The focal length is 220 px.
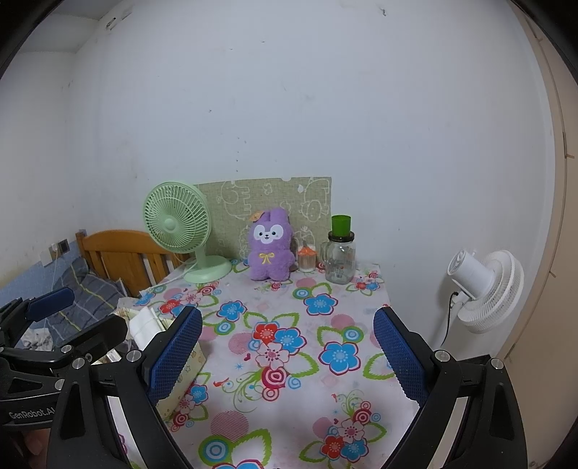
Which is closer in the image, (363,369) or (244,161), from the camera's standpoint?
(363,369)

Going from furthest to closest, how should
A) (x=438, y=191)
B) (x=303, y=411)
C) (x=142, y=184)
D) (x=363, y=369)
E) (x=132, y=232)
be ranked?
(x=132, y=232)
(x=142, y=184)
(x=438, y=191)
(x=363, y=369)
(x=303, y=411)

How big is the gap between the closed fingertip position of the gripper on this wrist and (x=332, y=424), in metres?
0.27

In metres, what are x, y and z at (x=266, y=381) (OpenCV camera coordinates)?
(-0.035, 0.232, 0.335)

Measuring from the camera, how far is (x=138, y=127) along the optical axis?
67.6 cm

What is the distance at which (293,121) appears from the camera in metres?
0.60

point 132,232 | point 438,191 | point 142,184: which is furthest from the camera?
point 132,232

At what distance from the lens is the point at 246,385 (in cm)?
32.7

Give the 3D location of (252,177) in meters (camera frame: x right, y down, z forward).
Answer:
(-0.112, -0.228, 0.695)

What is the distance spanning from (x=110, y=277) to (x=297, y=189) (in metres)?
1.19

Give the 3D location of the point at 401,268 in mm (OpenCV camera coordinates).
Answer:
(403, 77, 712)

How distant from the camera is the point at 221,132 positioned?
2.125 feet

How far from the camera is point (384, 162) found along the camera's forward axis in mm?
595

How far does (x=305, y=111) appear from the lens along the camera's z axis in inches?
22.85

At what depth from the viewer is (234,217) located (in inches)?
29.91

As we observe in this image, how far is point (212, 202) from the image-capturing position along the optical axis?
753mm

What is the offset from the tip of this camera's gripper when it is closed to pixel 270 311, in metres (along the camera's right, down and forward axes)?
(-0.041, 0.120, 0.393)

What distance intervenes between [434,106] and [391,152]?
236 millimetres

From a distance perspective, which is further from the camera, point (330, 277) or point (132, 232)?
point (132, 232)

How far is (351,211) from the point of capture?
0.68 meters

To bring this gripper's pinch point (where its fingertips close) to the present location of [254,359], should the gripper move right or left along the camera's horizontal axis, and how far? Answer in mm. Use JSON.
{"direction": "left", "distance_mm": 64}

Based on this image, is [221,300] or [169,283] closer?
[221,300]

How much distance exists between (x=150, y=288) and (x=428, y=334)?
1.13 meters

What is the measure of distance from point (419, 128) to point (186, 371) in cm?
84.6

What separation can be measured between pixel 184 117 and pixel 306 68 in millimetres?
451

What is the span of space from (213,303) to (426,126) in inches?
32.42

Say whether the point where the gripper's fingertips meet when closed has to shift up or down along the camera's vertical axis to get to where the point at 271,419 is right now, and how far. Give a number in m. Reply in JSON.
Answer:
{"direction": "down", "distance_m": 0.226}
